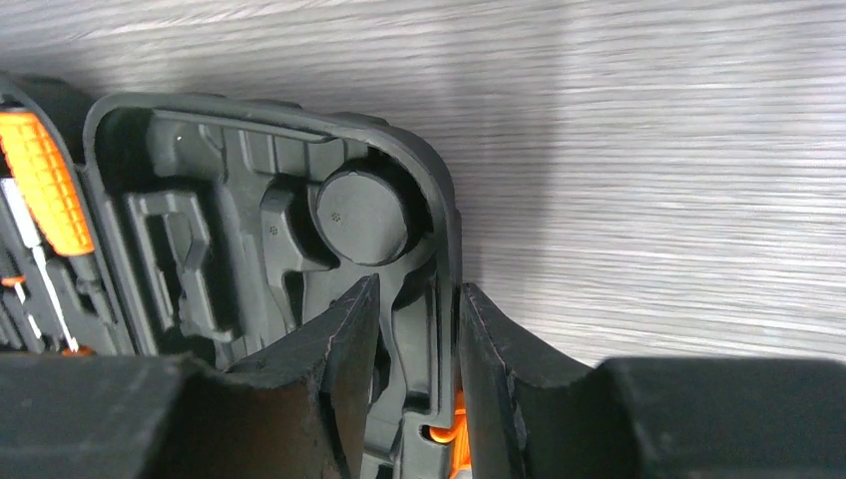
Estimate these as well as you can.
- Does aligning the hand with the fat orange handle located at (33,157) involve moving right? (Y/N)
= N
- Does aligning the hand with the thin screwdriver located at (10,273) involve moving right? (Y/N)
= N
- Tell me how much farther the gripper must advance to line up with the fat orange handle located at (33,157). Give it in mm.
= 57
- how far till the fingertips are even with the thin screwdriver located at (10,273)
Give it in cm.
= 4.9
